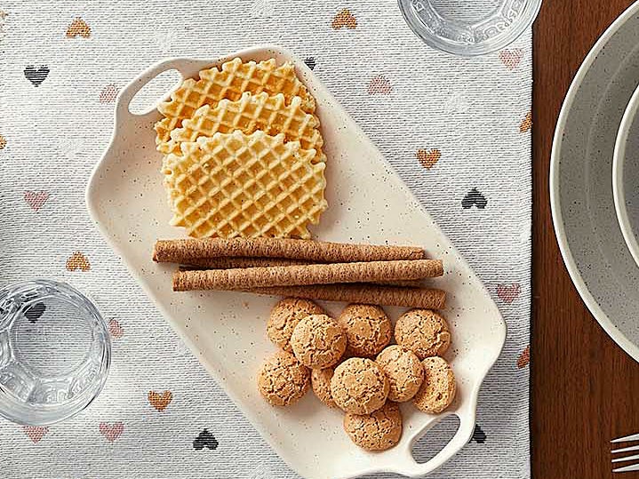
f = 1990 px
Query: The gray speckled plate at (637, 293) is how far from the camera?
Result: ~1175 millimetres
Query: Work out how far the white rectangular serving platter is from the camera's viewpoint.
Result: ~1174 millimetres
Query: Say the depth of the spot at (307, 283).
Result: ~1167 millimetres
Query: How far does the spot at (433, 152) lie from the point of view of this shot?
Result: ~1201 millimetres
Query: If I'm looking through this camera, how far away is the spot at (107, 388)?
Result: ~1191 millimetres
Query: What's the depth of the spot at (304, 281) in this frame?
Result: ~1166 millimetres
